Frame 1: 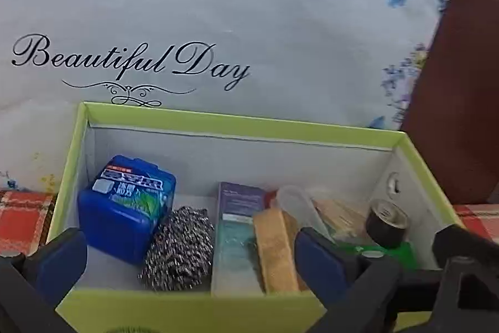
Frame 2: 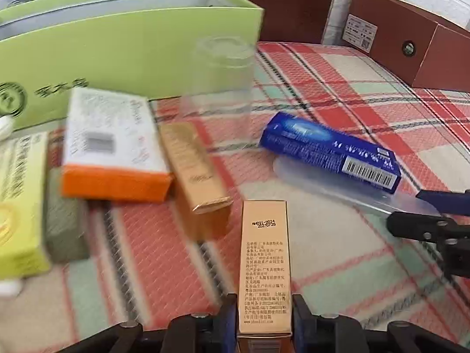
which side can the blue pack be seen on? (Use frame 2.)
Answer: right
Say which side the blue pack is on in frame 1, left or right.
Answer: left
